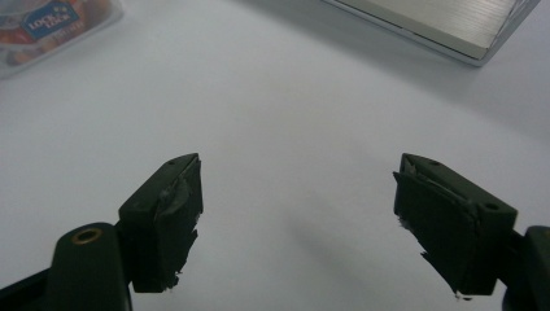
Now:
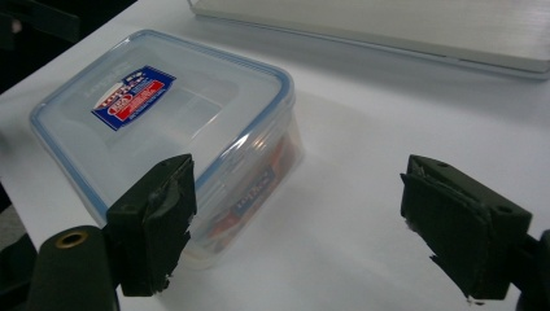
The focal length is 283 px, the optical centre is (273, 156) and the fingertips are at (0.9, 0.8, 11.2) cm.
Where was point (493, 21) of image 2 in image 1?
[448, 1]
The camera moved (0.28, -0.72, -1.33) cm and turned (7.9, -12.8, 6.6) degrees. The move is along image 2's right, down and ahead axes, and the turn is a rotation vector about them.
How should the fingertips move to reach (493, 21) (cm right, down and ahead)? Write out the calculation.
In image 1: (448, 1)
Lens distortion: small
With the camera's turn undone = (448, 1) rotated by (-7.9, 12.8, -6.6) degrees = (512, 3)
Shift in x = 512 - 493 = 19 px
Pixels from centre = 512 - 273 = 239 px
Depth = (focal length * move right - pixels from centre * move ahead) / shift = (283 * 0.28 - 239 * (-1.33)) / 19 = (79.24 - (-317.87)) / 19 = 397.11 / 19 = 20.9 cm
Right of the camera ≈ 16.4 cm
Down from the camera ≈ -10.1 cm
Offset = (right, down, depth) - fingertips = (16.4, -10.1, 20.9) - (0.9, 0.8, 11.2) = (15.5, -10.9, 9.7) cm
Is that point where the fingertips would close? no
